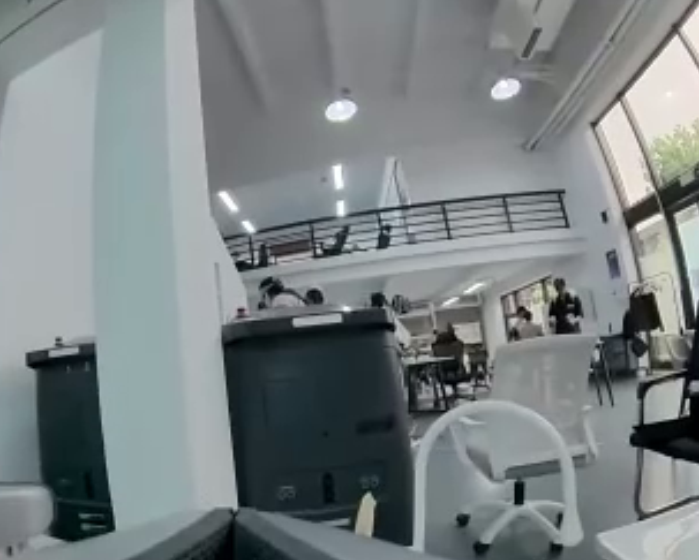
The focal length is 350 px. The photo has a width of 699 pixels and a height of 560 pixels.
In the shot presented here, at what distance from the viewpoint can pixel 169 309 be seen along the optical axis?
60.4 cm

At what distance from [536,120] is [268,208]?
5322 millimetres

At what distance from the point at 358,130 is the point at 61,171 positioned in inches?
216.33

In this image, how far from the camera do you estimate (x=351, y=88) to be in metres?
5.65

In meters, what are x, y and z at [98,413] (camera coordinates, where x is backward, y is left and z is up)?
(-0.815, 0.747, -0.393)

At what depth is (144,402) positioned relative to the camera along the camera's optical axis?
0.56 meters

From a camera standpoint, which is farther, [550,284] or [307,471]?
[550,284]

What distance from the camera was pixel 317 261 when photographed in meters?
6.14

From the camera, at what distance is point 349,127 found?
20.195 ft

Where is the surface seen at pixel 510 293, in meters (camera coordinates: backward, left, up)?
(-6.533, -2.953, -0.187)

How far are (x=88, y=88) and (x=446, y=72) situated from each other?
5.42 meters

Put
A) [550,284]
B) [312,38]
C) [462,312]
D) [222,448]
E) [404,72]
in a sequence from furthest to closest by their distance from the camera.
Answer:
[462,312], [550,284], [404,72], [312,38], [222,448]

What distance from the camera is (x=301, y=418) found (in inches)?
33.75

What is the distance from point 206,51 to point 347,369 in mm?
5521

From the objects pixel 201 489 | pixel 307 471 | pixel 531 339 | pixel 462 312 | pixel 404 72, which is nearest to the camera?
pixel 201 489

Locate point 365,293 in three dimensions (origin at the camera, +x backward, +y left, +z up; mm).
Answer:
(-6479, -295, -244)

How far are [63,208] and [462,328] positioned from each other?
652.6 centimetres

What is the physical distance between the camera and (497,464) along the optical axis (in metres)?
1.25

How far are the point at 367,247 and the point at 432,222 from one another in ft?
3.97

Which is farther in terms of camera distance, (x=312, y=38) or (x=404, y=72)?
(x=404, y=72)

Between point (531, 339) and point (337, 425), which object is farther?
point (531, 339)

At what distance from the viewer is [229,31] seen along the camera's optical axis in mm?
4385

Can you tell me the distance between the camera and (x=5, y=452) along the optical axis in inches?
29.62
